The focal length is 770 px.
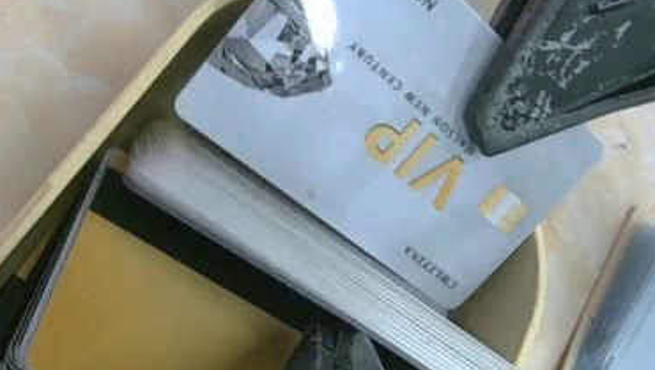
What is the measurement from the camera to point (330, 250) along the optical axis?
15.9 centimetres

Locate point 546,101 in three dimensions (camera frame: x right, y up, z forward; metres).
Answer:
(0.046, 0.017, 0.160)

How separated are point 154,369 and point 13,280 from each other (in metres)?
0.028

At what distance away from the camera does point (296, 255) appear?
155 millimetres

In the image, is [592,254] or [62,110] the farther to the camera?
[592,254]

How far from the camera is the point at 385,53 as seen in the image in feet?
0.508

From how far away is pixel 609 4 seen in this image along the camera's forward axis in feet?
0.501

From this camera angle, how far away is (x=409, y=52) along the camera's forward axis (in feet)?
0.514

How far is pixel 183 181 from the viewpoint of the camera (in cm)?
14.6

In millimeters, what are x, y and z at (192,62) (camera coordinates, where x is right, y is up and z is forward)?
(-27, 24, 153)

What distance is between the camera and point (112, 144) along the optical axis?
0.463ft

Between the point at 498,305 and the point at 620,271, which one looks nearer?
the point at 498,305

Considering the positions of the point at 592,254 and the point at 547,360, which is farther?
the point at 592,254

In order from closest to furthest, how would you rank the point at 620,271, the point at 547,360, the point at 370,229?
the point at 370,229, the point at 547,360, the point at 620,271

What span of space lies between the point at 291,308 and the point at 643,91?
0.282 ft

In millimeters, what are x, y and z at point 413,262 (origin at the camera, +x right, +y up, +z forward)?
(19, -17, 169)

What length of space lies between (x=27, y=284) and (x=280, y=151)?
5.3 cm

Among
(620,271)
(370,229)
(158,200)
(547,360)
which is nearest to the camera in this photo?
(158,200)

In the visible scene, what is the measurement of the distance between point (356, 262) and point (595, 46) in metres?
0.066

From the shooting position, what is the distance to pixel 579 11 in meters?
0.153

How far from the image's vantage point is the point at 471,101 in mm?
163

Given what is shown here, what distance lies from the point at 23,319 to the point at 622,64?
126 mm

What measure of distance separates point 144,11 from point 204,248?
7.8cm
